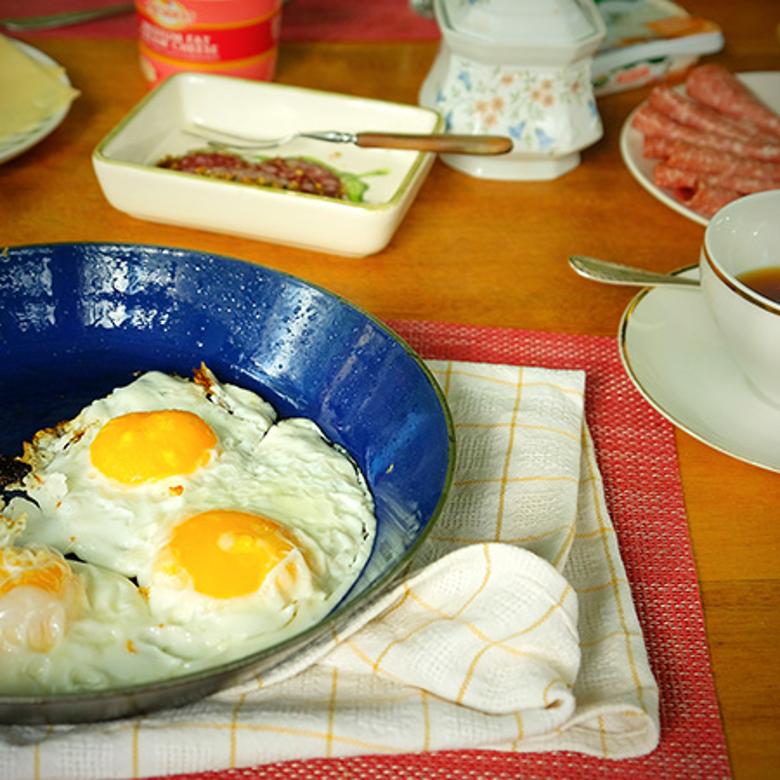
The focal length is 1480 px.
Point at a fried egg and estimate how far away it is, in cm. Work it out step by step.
Position in the image: (134, 463)
Edges: (23, 536), (259, 397)
Size in the image = sqrt((259 - 23)^2 + (536 - 397)^2) = 274 px
True size ≈ 10.6 cm
Depth = focal length * true size / size in the image = 1480 * 10.6 / 274 = 57.3 cm
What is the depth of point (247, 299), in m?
0.63
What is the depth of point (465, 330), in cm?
68.2
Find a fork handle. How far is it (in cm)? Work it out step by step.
Position in the image: (435, 143)
Edges: (356, 139), (512, 144)
Size in the image = sqrt((512 - 356)^2 + (144 - 139)^2) = 156 px
True size ≈ 7.8 cm
Depth = focal length * true size / size in the image = 1480 * 7.8 / 156 = 74.0 cm
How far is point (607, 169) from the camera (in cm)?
81.4
